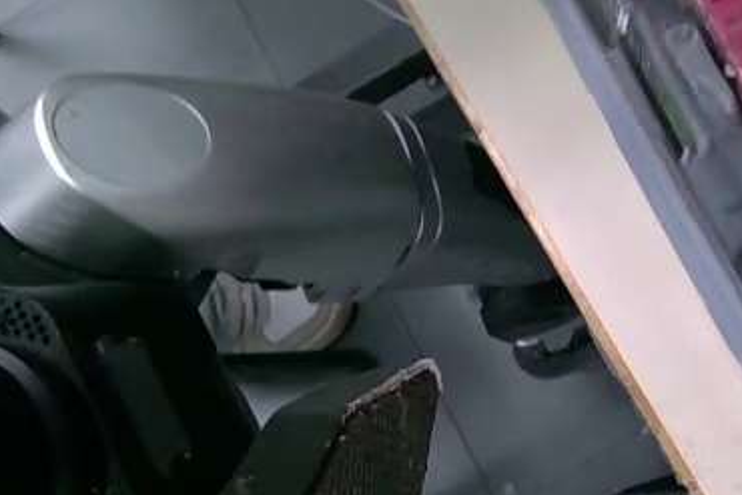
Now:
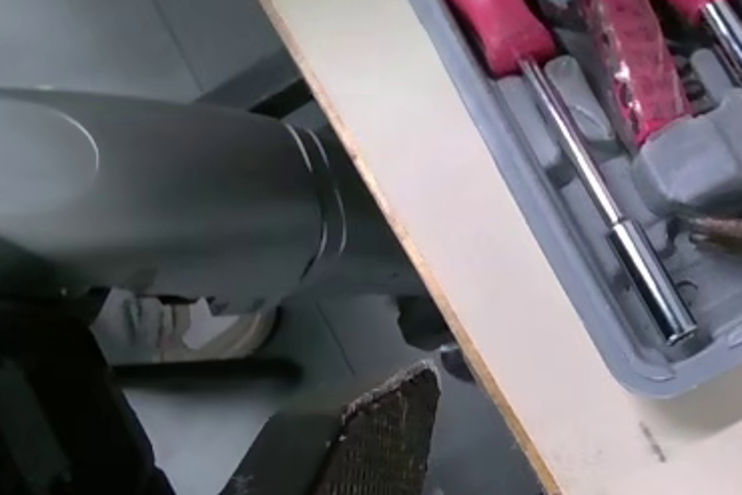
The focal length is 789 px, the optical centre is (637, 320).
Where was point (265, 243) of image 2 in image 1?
[361, 229]
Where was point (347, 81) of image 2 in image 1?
[461, 56]
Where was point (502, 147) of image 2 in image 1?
[623, 120]
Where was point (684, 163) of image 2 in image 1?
out of view
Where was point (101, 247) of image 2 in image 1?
[208, 230]
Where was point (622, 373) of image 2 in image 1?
out of view
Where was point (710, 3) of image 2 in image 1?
out of view
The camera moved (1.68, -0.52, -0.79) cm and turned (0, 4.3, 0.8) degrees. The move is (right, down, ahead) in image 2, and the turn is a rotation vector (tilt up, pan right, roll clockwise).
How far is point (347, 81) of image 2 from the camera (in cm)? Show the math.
In image 1: (461, 56)
Lens distortion: small
With the camera's turn undone = (461, 56) rotated by (0, -4.3, -0.8) degrees = (394, 54)
Shift in x = 394 - 347 = 47 px
Pixels from centre = 394 - 637 = -243 px
Depth = (focal length * move right - pixels from centre * move ahead) / shift = (789 * 1.68 - (-243) * (-0.79)) / 47 = (1325.52 - 191.97) / 47 = 1133.55 / 47 = 24.1 cm
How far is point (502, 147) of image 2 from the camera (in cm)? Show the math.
In image 1: (623, 120)
Lens distortion: small
With the camera's turn undone = (623, 120) rotated by (0, -4.3, -0.8) degrees = (561, 120)
Shift in x = 561 - 502 = 59 px
Pixels from centre = 561 - 637 = -76 px
Depth = (focal length * move right - pixels from centre * move ahead) / shift = (789 * 1.68 - (-76) * (-0.79)) / 59 = (1325.52 - 60.04) / 59 = 1265.48 / 59 = 21.4 cm
